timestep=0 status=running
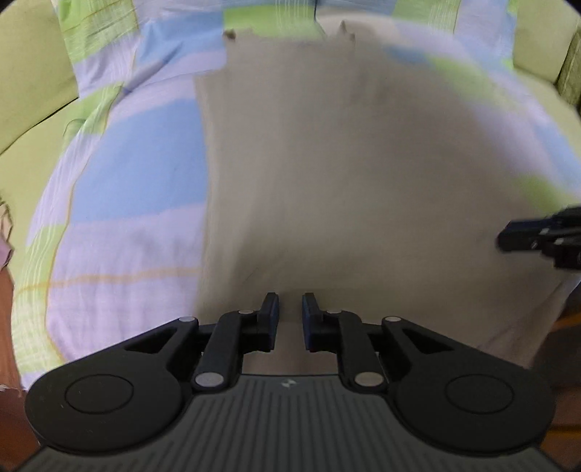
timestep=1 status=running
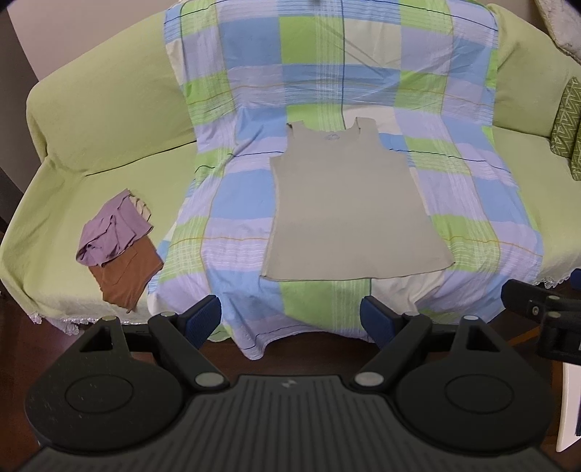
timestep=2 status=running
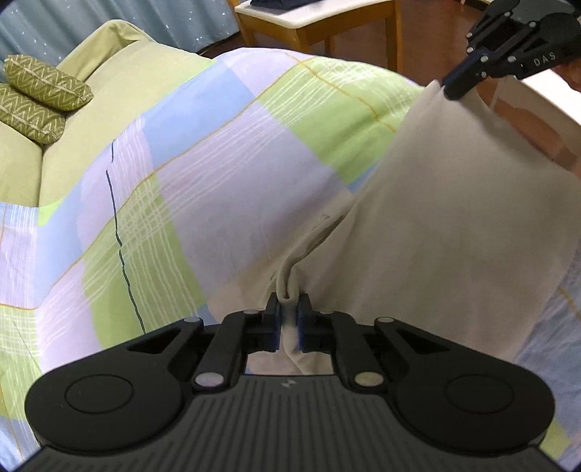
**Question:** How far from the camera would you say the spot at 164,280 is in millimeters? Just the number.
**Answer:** 185

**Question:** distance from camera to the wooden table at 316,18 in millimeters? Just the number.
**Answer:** 467

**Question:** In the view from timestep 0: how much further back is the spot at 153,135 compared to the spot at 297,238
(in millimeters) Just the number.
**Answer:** 39

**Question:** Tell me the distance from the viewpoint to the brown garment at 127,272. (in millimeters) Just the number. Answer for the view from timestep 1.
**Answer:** 606

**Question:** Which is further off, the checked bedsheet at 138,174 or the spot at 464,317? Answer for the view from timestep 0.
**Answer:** checked bedsheet at 138,174

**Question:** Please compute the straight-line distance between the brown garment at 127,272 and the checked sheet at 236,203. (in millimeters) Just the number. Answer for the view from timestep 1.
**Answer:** 344

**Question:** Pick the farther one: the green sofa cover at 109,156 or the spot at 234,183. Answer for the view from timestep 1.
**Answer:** green sofa cover at 109,156

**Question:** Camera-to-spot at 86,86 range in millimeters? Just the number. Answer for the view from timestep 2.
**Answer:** 553

